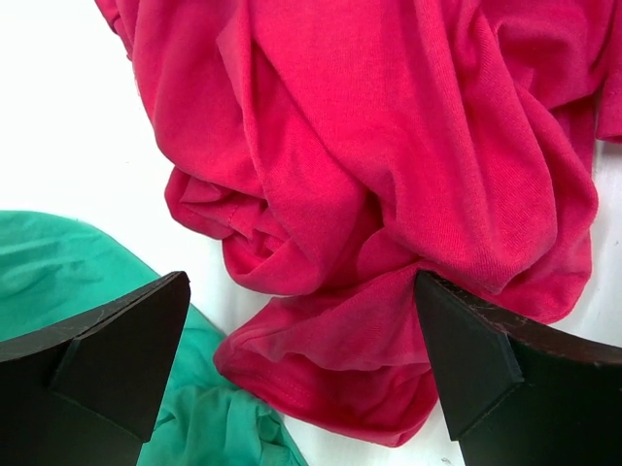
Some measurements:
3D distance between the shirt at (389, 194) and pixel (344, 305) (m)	0.05
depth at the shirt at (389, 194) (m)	0.13
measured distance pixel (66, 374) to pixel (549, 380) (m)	0.09
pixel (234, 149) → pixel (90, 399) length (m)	0.11
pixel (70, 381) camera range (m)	0.08
